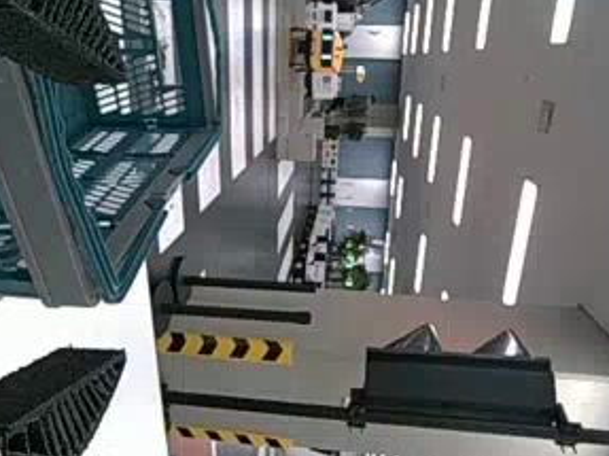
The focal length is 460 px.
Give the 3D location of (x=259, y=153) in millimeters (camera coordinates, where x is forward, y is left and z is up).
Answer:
(5399, 528, 876)

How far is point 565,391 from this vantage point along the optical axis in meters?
2.469

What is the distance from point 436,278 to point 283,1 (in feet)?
16.040

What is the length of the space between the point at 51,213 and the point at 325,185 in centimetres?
1278.3

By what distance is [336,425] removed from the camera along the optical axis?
2.707m

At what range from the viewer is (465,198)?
6.252 meters

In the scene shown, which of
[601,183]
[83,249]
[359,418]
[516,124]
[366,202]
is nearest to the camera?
[83,249]

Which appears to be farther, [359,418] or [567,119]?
[567,119]

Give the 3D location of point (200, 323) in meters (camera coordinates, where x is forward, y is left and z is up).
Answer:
(2.763, 0.625, -0.572)

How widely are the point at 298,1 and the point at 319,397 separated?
261.15 inches

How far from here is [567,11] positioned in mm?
3541

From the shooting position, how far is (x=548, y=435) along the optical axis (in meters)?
1.694

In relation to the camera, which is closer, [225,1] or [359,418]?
[359,418]

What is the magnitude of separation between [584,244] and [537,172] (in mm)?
1021

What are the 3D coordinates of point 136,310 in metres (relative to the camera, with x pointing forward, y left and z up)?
(0.685, 0.251, -0.124)

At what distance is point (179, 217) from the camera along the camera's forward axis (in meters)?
2.909

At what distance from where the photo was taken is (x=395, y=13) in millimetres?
11761

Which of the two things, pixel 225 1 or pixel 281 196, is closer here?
pixel 225 1

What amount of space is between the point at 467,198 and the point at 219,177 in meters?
3.761

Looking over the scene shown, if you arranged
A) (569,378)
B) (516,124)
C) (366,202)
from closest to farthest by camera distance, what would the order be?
(569,378) < (516,124) < (366,202)

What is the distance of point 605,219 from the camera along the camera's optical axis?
9.576ft

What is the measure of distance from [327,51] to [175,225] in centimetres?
465.2

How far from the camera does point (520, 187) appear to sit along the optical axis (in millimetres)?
4307
